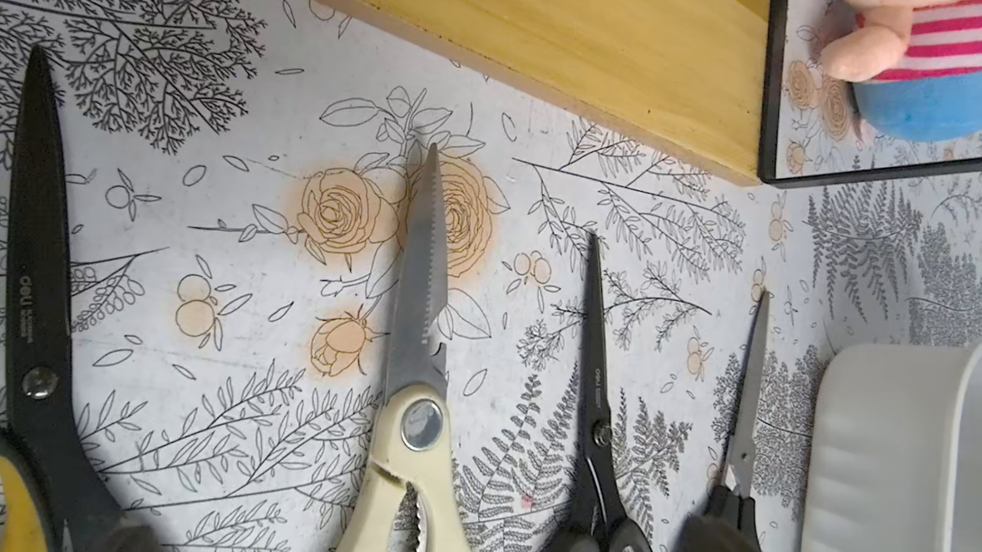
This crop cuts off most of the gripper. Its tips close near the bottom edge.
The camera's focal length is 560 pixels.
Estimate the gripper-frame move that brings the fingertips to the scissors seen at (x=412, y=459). right 0.2 centimetres, down 5.3 centimetres, forward 6.5 centimetres
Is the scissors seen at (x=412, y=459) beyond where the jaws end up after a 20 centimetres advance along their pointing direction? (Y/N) N
